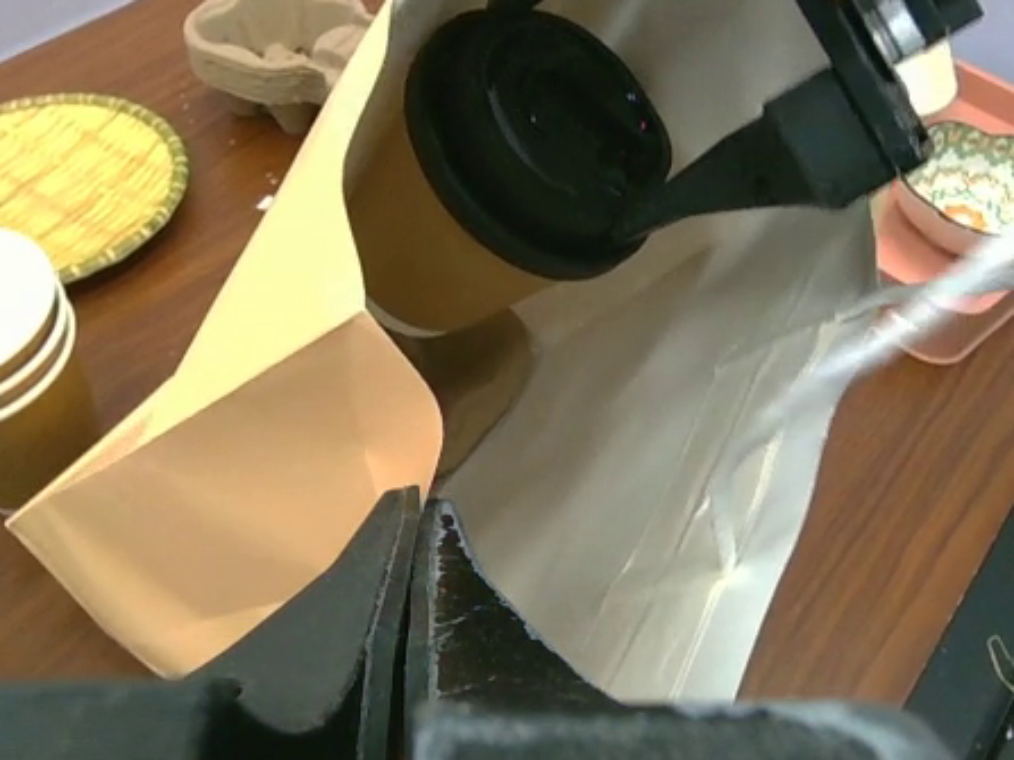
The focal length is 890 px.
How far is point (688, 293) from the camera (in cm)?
29.0
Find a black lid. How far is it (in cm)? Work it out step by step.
Location: (534, 125)
Edges: (456, 16), (619, 262)
Span in pixels = sqrt((619 - 456)^2 + (262 - 16)^2) = 295 px
True span: about 8.3 cm
Depth = focal length * true span / span in pixels = 890 * 8.3 / 295 = 25.0 cm
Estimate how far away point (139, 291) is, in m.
0.507
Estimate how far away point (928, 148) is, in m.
0.145
